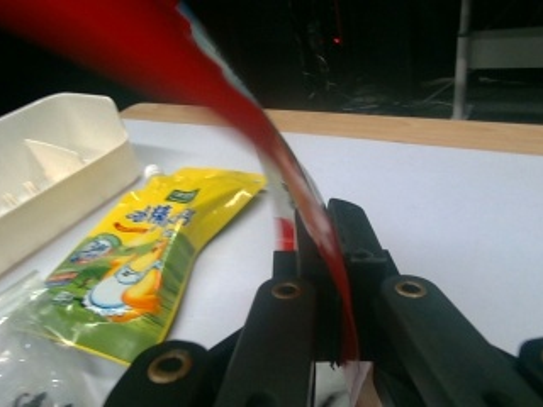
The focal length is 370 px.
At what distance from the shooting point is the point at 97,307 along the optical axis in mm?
252

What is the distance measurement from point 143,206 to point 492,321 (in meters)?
0.307

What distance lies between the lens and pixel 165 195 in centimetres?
36.4

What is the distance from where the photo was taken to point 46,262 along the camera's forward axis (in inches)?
13.90

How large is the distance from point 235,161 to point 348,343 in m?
0.355

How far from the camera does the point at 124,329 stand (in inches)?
9.42

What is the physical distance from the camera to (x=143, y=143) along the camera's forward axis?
52.1 cm

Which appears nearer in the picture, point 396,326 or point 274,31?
point 396,326

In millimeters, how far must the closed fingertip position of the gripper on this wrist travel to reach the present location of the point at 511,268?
178

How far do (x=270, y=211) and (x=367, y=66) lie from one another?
5.613 ft

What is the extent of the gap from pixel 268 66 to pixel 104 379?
1.678m

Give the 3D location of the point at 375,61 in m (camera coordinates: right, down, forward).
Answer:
(0.505, -0.684, 1.746)

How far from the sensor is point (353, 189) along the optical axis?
0.326 m

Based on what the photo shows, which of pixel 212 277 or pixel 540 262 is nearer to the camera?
pixel 540 262

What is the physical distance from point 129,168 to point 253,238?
193 millimetres

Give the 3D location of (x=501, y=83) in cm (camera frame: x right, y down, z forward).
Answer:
(109.9, -57.2, 168.4)

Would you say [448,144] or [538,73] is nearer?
[448,144]

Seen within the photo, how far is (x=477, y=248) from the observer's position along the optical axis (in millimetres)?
241

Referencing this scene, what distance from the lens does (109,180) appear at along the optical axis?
0.403 meters

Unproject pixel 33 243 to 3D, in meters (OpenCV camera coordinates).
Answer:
(-0.223, 0.037, 0.359)

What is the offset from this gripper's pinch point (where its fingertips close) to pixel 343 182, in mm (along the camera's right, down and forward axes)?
(51, -26, 227)

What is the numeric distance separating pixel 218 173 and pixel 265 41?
147.7 centimetres

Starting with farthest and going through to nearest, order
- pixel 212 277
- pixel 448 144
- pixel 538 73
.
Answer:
pixel 538 73
pixel 448 144
pixel 212 277

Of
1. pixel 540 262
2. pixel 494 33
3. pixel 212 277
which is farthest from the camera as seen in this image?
pixel 494 33

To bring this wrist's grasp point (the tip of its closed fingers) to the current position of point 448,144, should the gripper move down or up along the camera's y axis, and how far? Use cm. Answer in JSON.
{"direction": "up", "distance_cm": 6.7}

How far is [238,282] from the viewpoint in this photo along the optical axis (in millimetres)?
273

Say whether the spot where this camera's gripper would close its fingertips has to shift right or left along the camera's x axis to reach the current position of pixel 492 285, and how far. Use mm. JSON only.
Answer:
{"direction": "right", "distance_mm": 120}
